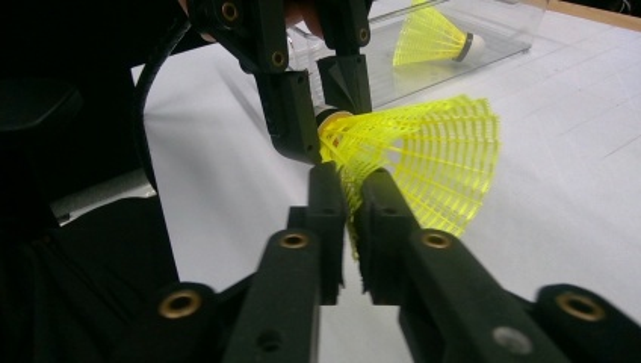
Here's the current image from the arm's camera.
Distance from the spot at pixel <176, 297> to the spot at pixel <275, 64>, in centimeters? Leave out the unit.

10.4

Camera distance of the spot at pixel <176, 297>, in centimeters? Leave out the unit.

6.1

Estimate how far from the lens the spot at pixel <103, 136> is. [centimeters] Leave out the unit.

100.9

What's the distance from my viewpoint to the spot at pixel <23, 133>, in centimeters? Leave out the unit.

26.7

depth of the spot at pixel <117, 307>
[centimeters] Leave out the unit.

24.4

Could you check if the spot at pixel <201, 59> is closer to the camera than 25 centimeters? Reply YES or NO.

NO

